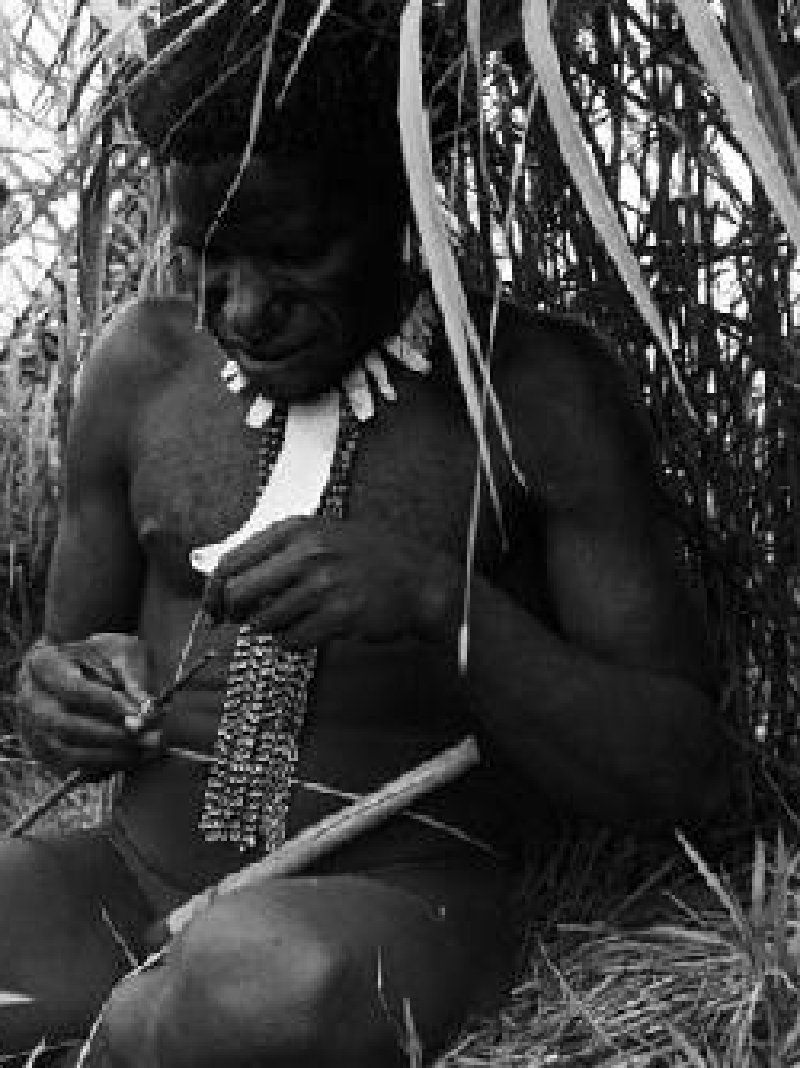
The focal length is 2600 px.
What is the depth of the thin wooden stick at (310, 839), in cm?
232.0
